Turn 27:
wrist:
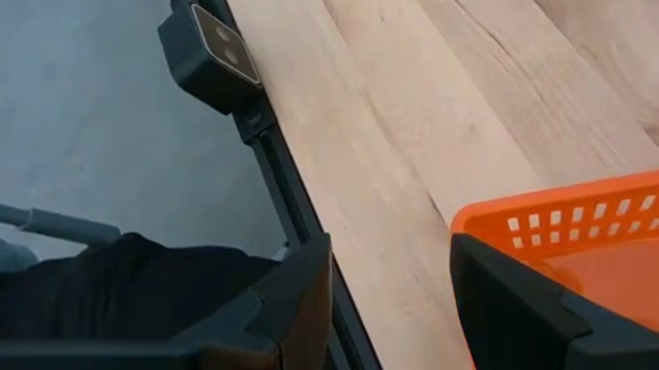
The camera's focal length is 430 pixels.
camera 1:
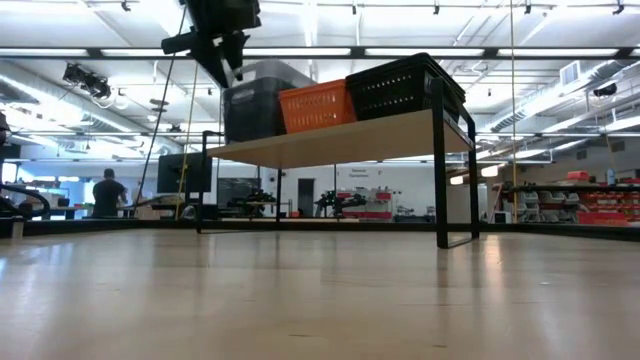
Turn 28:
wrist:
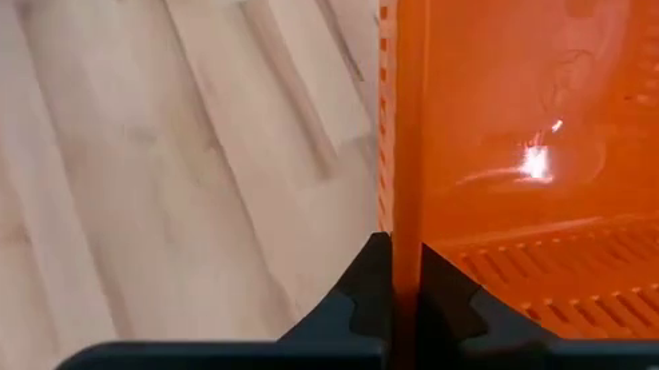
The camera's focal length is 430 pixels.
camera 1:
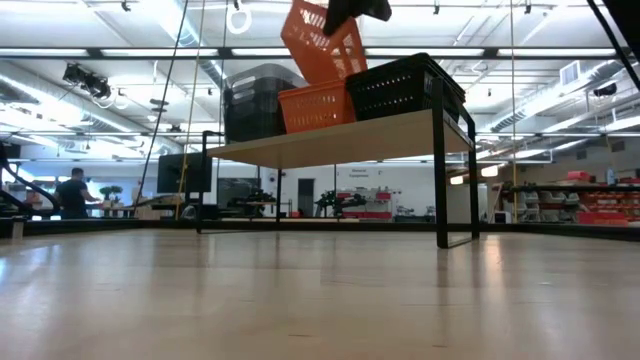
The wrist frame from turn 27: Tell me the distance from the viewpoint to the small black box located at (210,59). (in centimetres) About 22.3 cm
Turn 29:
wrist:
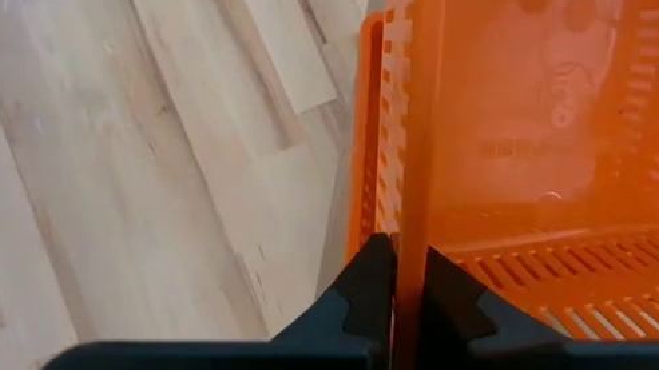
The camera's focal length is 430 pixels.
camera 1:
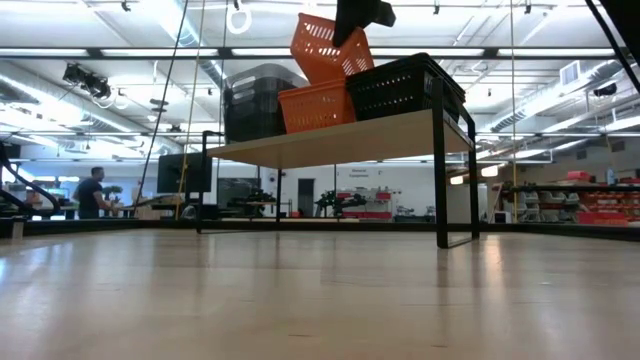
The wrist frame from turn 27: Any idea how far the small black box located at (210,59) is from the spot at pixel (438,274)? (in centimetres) About 15.4 cm
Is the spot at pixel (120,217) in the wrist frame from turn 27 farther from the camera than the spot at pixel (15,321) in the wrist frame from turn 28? Yes
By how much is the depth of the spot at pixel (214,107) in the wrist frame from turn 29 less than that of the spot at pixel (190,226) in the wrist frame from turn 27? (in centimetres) 82.1 cm
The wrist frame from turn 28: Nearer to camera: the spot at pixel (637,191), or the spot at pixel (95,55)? The spot at pixel (637,191)
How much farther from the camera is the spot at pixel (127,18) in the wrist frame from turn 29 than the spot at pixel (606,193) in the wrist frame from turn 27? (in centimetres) 27.1 cm
